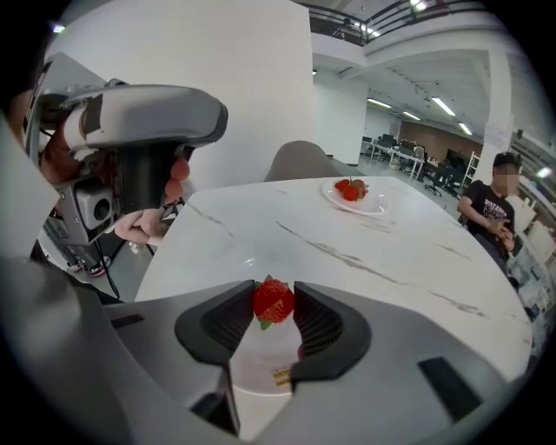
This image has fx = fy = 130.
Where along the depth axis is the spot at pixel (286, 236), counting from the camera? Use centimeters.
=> about 19.1 cm
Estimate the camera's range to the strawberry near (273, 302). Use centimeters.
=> about 9.5 cm
